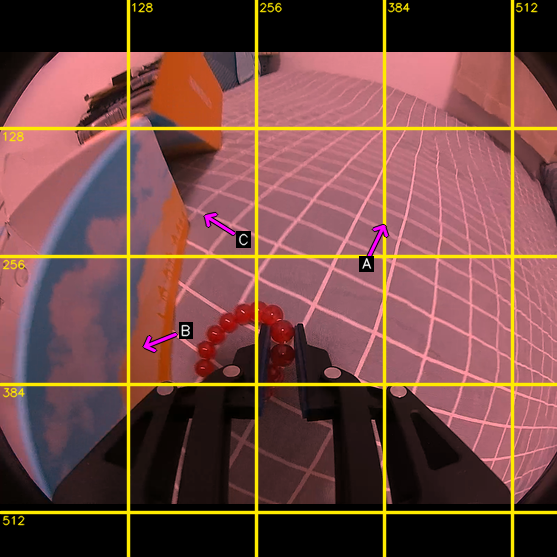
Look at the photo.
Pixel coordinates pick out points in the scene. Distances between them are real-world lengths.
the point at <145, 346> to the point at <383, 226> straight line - 23.2 centimeters.
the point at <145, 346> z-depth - 10.9 centimeters.
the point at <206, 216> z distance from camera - 20.4 centimeters.
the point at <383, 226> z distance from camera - 20.2 centimeters.
